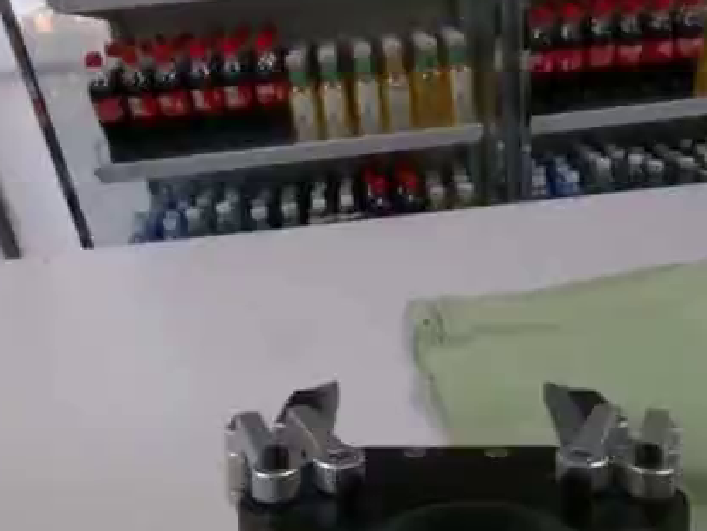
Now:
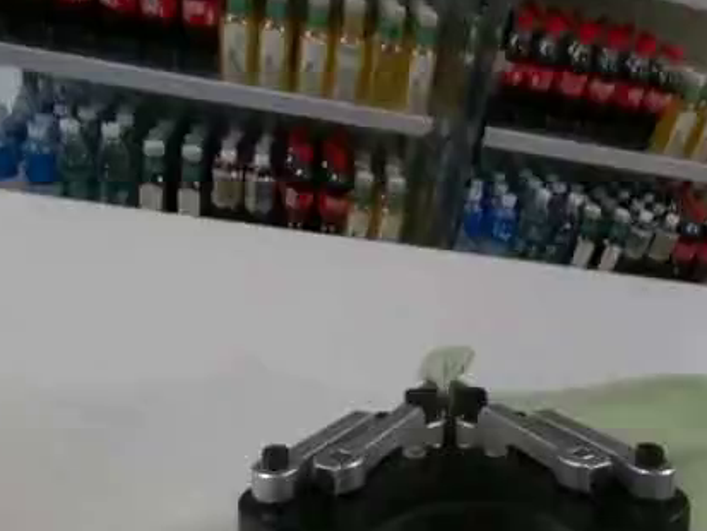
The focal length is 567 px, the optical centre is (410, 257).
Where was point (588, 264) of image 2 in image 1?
hidden
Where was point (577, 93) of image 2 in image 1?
[608, 63]
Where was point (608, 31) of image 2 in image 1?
[623, 0]
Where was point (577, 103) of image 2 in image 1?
[611, 72]
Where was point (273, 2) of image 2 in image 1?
[325, 67]
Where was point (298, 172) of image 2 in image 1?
[379, 201]
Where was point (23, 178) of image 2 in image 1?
hidden
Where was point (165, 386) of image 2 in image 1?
[315, 319]
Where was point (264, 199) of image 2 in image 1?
hidden
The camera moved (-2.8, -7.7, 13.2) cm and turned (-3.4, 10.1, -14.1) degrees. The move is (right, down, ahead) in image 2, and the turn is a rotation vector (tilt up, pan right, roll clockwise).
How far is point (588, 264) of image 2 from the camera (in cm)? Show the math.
Match in image 1: hidden, so can't triangulate
Estimated depth ~ 141.9 cm
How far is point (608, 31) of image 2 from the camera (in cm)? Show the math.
Match in image 1: (623, 0)
Lens distortion: small
With the camera's turn undone = (623, 0) rotated by (3.4, -10.1, 14.1) degrees = (577, 21)
Parallax in x = 577 - 608 = -31 px
Pixels from centre = 577 - 410 = 167 px
Depth = (focal length * move right - pixels from centre * move ahead) / parallax = (567 * (-2.8) - 167 * 13.2) / (-31) = (-1587.6 - 2204.4) / (-31) = -3792 / (-31) = 122.3 cm
